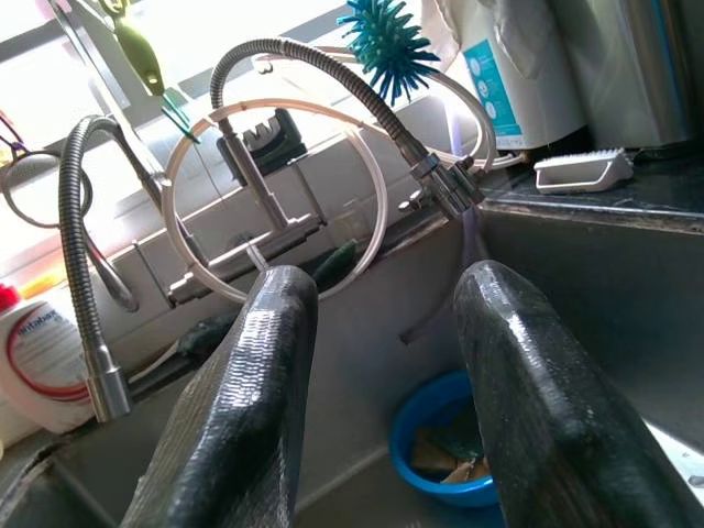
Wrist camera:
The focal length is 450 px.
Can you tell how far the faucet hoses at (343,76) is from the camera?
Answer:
Roughly 33.4 centimeters from the viewpoint.
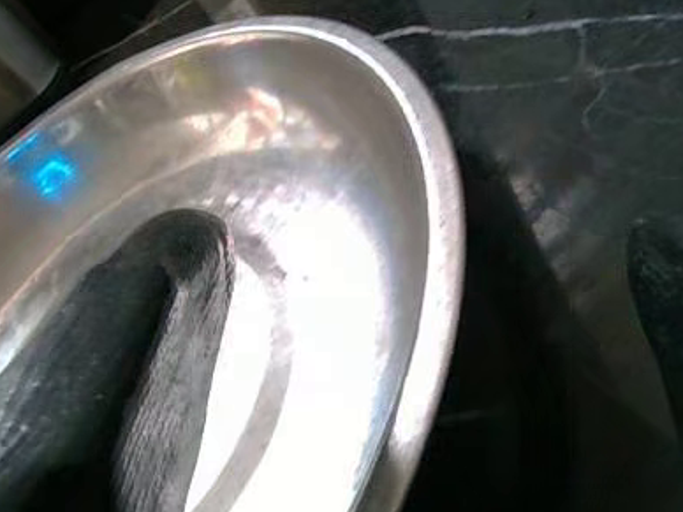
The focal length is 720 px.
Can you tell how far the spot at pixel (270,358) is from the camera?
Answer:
Roughly 15.2 centimeters from the viewpoint.
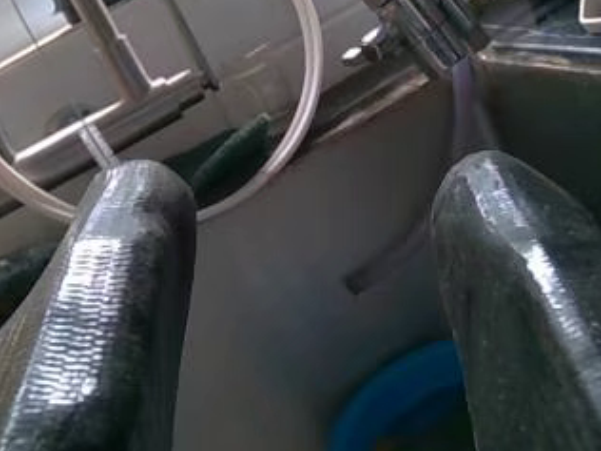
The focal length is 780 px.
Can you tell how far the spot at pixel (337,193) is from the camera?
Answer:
Roughly 50.6 centimeters from the viewpoint.
